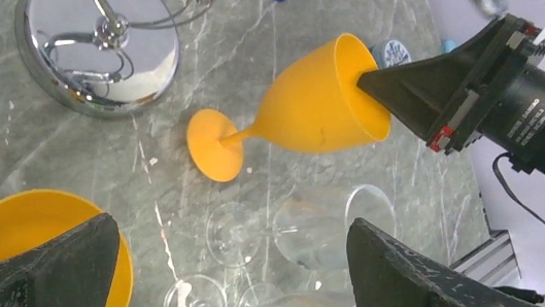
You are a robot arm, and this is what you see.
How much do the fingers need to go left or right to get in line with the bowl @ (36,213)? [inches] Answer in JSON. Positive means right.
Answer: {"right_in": -4.0}
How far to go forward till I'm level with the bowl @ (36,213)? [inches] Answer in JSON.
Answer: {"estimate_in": 1.6}
